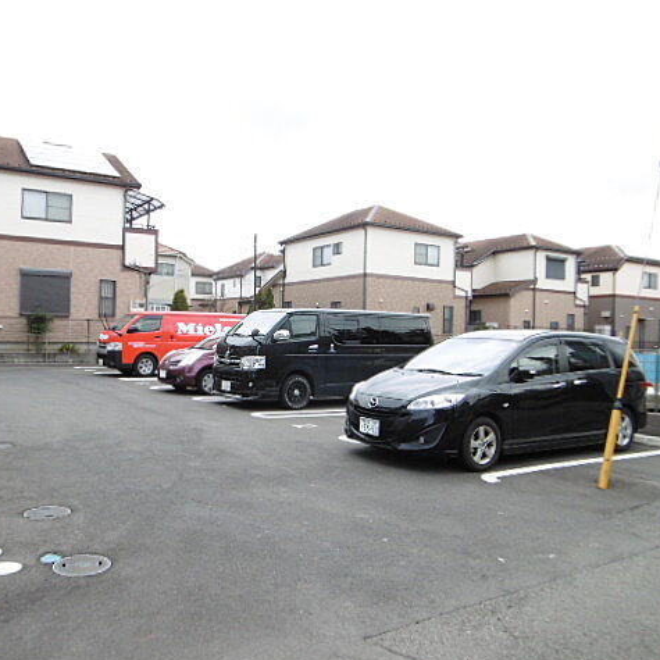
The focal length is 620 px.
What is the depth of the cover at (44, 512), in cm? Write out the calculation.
Edge pixels: (23, 513), (71, 512)
Actual span: about 38.3 cm
Span in the image = sqrt((71 - 23)^2 + (513 - 512)^2) = 48 px
Distance = focal length * actual span / span in the image = 620 * 38.3 / 48 = 494.7 cm
